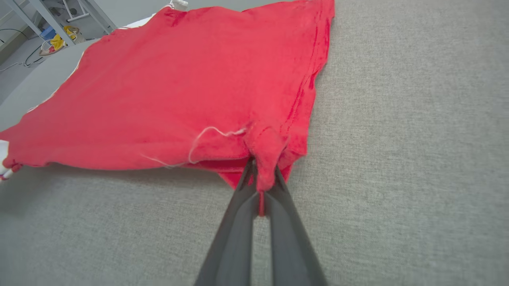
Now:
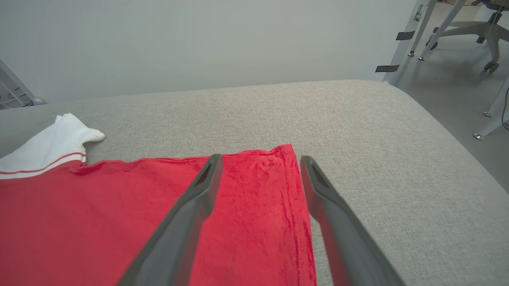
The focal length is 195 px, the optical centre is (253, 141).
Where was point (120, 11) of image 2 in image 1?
out of view
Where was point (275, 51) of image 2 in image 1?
out of view
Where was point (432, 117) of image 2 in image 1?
out of view
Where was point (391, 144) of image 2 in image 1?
out of view
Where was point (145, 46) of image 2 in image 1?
out of view
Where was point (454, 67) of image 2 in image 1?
out of view
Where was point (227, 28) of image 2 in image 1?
out of view
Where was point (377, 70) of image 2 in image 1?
out of view
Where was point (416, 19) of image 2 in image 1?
out of view
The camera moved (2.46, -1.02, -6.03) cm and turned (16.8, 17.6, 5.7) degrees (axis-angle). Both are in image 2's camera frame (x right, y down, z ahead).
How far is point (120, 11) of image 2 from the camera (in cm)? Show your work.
Same point in image 1: out of view, so can't triangulate
Estimated depth ≈ 45.2 cm
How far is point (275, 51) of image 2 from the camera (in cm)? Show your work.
Same point in image 1: out of view, so can't triangulate
Estimated depth ≈ 52.0 cm
